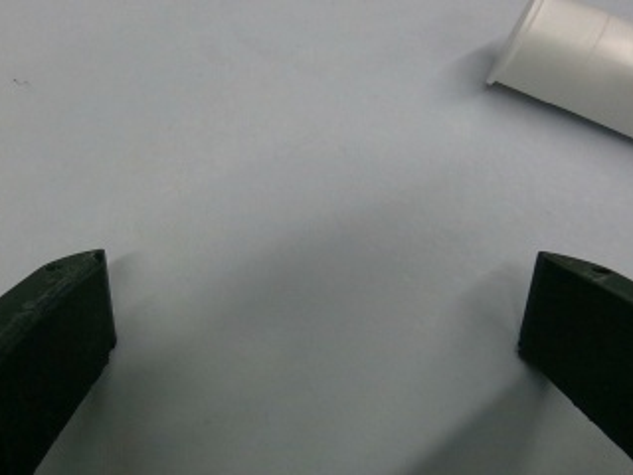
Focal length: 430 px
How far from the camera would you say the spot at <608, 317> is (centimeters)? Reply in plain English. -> Looking through the camera, the spot at <608, 317> is about 7.1 cm away.
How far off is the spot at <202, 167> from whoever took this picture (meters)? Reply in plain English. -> The spot at <202, 167> appears at a camera distance of 0.118 m.
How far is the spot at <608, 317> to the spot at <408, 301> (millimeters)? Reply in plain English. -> In the real scene, the spot at <608, 317> and the spot at <408, 301> are separated by 42 mm, point to point.
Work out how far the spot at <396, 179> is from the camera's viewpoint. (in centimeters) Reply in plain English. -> Along the camera's viewing axis, the spot at <396, 179> is 12.0 cm out.
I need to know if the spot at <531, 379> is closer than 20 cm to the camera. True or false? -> True
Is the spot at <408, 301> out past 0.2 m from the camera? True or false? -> False
